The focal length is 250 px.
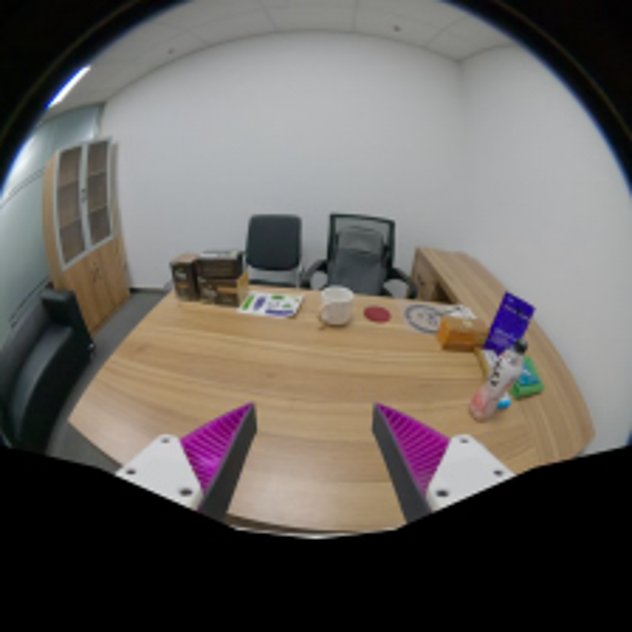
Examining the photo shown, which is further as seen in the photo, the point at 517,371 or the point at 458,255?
the point at 458,255

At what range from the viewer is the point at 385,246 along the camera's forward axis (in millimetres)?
1394

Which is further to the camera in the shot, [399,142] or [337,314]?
[399,142]

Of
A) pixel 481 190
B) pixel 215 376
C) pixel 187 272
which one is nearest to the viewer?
pixel 215 376

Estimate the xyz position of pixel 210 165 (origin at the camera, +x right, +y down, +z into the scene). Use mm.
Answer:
(-845, -1195, 1558)

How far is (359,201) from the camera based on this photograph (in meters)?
1.69

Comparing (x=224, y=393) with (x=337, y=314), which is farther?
(x=337, y=314)

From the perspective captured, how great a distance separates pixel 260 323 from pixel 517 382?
76.9 cm

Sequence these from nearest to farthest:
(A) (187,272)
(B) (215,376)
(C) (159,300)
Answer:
(B) (215,376) → (A) (187,272) → (C) (159,300)

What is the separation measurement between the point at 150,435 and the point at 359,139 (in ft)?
6.41

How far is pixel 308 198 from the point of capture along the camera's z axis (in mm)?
1704

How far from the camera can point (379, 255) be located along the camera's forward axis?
135.8 cm

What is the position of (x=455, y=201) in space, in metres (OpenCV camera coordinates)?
(1.103, -0.900, 1.574)

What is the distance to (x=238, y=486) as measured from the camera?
12.65 inches

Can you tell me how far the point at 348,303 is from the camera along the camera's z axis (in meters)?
0.67

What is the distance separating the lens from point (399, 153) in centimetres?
144.6

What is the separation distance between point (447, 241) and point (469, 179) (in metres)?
0.58

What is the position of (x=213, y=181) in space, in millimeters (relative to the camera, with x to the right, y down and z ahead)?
(-828, -1067, 1640)

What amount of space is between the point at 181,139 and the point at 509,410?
254.5 centimetres

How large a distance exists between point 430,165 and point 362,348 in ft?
5.39

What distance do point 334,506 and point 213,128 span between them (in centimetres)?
224.5

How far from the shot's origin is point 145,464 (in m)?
0.07

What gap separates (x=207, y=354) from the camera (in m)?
0.59
